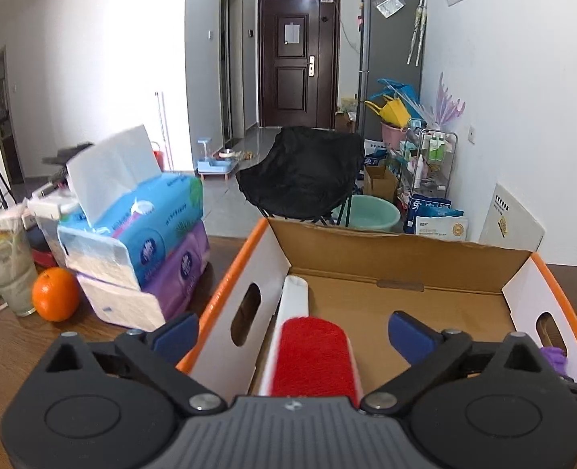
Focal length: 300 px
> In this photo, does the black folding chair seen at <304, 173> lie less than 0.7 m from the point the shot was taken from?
no
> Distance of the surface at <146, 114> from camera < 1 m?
no
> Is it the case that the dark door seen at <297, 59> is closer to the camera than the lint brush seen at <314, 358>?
no
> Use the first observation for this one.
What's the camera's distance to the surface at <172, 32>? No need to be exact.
1.9 m
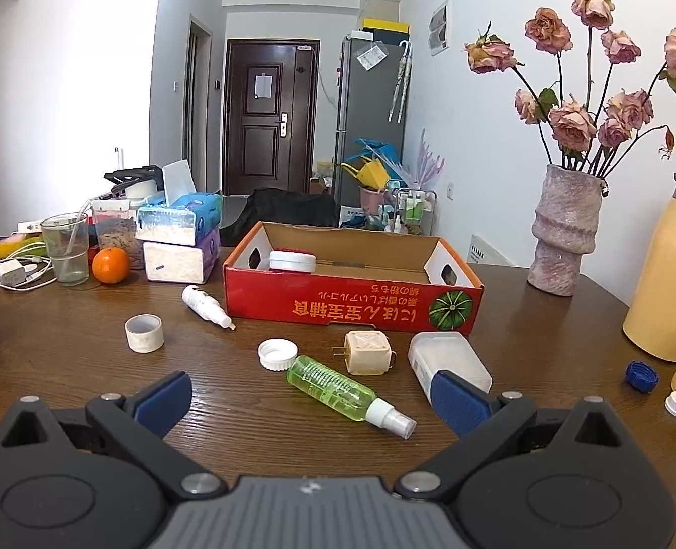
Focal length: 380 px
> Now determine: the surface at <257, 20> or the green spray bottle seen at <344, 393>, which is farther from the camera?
the surface at <257, 20>
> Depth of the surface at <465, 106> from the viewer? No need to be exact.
1.8 m
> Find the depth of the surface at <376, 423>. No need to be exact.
0.3 m
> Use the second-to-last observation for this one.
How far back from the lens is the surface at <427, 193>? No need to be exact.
1.8 m
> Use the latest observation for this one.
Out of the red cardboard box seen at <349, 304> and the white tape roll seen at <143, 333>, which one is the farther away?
the red cardboard box
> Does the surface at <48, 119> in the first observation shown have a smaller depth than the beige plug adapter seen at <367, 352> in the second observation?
no
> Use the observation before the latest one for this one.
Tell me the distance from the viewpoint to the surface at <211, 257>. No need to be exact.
0.4 m
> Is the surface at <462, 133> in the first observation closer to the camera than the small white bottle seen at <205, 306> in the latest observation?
no
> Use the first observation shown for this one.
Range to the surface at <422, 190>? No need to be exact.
1.8 m
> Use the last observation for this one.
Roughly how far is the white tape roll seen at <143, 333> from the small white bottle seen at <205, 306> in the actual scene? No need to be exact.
0.1 m
